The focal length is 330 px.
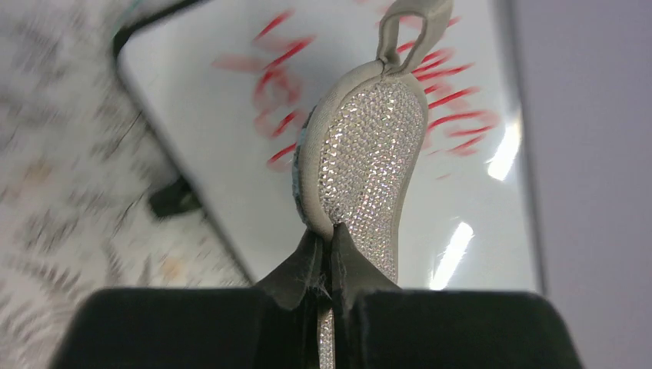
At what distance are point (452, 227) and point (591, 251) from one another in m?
0.298

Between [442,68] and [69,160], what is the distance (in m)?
0.218

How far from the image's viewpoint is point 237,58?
7.15 inches

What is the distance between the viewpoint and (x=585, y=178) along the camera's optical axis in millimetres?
376

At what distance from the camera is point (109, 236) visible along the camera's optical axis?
8.06 inches

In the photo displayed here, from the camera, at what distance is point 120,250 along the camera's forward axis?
0.209 meters

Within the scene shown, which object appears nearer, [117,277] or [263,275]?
[117,277]

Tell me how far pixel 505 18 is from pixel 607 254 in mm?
364

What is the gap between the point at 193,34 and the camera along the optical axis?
17.7cm

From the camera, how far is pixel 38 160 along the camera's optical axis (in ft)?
0.589

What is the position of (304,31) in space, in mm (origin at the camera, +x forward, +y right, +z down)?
(176, -13, -84)

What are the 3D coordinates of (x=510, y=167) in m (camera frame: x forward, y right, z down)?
(0.213, 0.117, -0.013)

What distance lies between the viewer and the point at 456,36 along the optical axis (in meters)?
0.179

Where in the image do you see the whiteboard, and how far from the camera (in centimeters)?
[200,147], 20.3 centimeters

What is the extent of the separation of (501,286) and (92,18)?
0.329 metres

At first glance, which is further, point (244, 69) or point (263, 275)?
point (263, 275)

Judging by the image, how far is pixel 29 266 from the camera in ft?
0.591

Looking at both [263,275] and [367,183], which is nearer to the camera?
[367,183]
